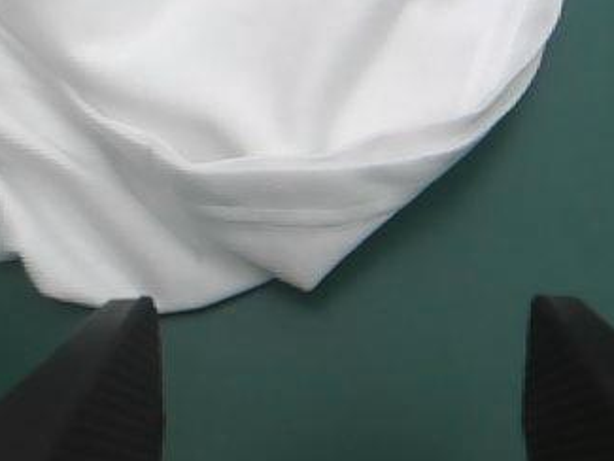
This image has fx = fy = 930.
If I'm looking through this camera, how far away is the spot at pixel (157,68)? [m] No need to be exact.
0.30 metres

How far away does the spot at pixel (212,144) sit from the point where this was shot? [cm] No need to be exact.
30 centimetres

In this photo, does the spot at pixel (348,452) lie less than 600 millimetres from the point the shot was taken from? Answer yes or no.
yes

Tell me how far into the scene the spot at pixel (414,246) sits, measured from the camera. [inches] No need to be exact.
12 inches

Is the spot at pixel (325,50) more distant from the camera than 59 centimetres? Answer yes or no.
no

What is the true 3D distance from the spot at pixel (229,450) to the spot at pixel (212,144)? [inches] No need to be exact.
4 inches

